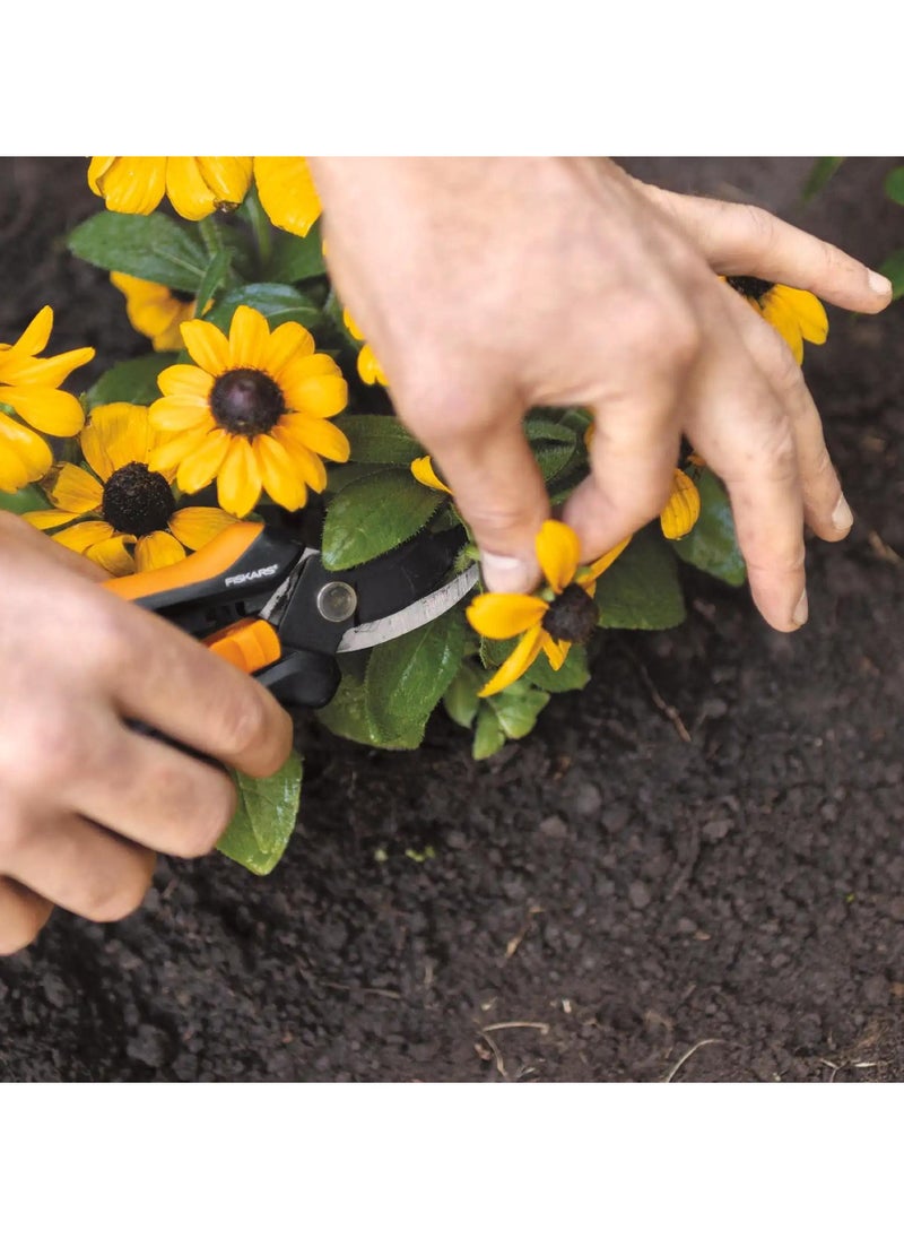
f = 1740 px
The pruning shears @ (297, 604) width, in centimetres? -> 4.7
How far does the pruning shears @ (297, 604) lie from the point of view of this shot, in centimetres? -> 49.5
